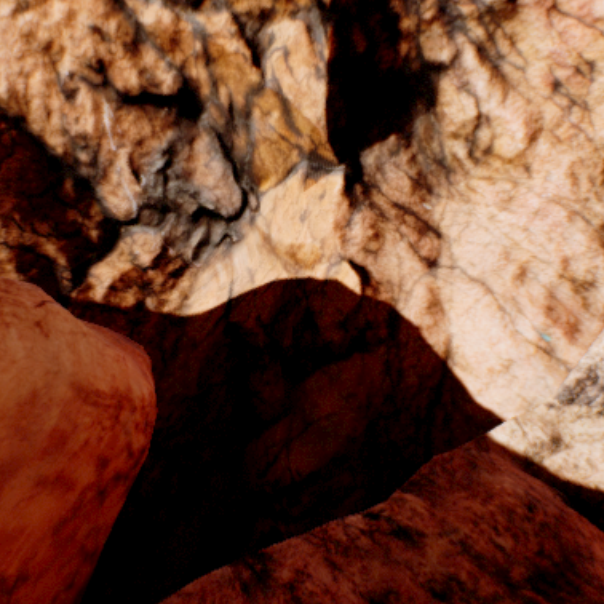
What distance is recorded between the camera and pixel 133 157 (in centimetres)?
1463

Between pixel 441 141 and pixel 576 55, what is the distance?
3262mm

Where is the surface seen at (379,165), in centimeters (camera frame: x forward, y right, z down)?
(1262, 188, -340)

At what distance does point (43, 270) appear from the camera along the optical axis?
13.2 m

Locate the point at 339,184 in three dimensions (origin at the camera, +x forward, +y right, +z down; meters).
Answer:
(12.34, 0.88, -2.87)

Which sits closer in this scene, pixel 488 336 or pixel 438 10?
pixel 488 336

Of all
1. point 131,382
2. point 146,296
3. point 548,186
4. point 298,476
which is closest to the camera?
point 131,382

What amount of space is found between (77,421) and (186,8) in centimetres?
1082

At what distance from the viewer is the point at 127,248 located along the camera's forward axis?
14873mm

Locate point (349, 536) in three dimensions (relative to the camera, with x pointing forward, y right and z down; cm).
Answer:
(643, 56, 286)

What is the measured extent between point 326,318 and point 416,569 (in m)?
5.94

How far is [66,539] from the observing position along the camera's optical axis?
5.56 metres

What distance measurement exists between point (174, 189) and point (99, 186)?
8.04ft

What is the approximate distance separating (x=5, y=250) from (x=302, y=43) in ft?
30.1

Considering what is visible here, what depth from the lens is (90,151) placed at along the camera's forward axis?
1481cm

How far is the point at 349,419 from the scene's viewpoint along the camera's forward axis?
9.76 metres

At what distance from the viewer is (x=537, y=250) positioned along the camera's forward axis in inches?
414

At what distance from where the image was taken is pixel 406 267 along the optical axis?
11363 millimetres

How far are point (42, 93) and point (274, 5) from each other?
7510 mm

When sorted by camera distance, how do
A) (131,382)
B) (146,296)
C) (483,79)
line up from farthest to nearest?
(146,296)
(483,79)
(131,382)

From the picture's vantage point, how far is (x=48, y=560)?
208 inches

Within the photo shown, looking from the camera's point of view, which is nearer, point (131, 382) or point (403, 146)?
point (131, 382)

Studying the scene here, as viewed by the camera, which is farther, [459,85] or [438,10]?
[459,85]
